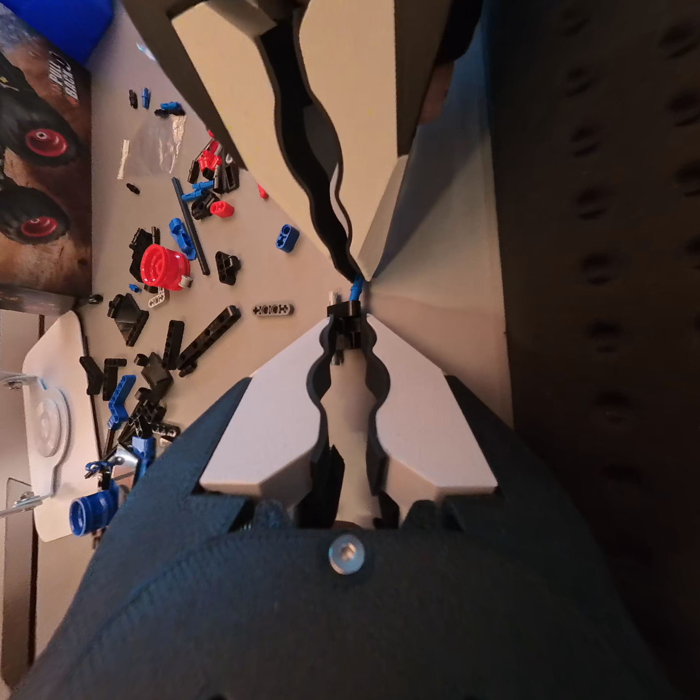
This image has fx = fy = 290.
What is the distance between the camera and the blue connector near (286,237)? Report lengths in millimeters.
172 millimeters
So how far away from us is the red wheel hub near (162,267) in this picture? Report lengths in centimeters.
22.5 centimeters
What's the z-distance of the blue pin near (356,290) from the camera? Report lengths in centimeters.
14.8 centimeters
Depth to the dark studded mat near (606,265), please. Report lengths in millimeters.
93 millimeters
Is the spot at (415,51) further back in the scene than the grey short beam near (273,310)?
nope
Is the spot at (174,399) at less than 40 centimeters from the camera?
yep
